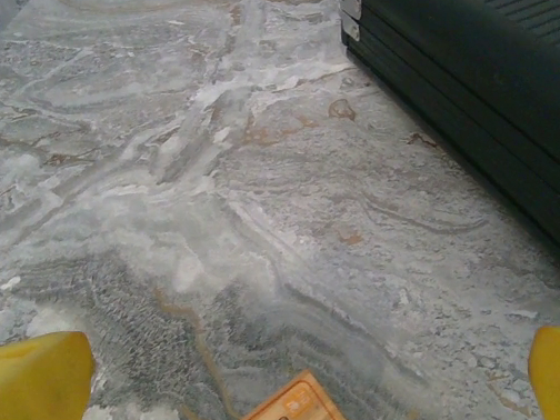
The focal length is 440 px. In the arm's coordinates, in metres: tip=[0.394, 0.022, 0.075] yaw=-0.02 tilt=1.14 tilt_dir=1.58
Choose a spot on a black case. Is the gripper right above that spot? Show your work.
Black case: at (518, 68)
Where the gripper would land: (315, 405)
Offset right in the image ≈ 0.066 m
Offset up in the image ≈ 0.083 m
Image right, in the arm's axes = (cos(yaw), sin(yaw)) = (cos(-0.02), sin(-0.02)) = (1.000, -0.020)
Image up, in the arm's axes = (-sin(yaw), cos(yaw)) = (0.020, 1.000)
Move = offset right × image right + offset up × image up = 0.066 × (1.000, -0.020) + 0.083 × (0.020, 1.000) = (0.068, 0.082) m
New position = tip + move = (0.394, 0.022) + (0.068, 0.082) = (0.462, 0.104) m
Length of the move = √(0.068² + 0.082²) = 0.107 m
Lined up (within 0.02 m)? 0.107 ≥ 0.02, so no
